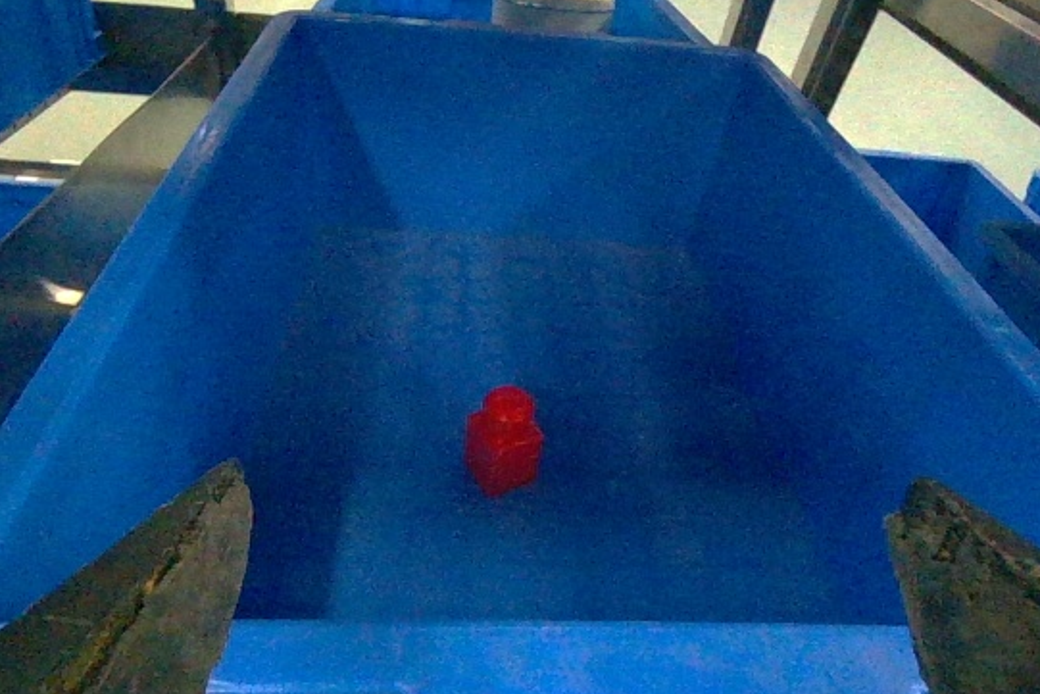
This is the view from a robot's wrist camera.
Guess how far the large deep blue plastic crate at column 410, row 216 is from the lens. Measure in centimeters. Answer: 63.9 centimeters
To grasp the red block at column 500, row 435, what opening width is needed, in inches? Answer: 1.7 inches
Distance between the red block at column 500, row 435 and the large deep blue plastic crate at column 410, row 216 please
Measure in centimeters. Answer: 28.7 centimeters
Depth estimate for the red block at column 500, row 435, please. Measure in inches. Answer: 15.9 inches
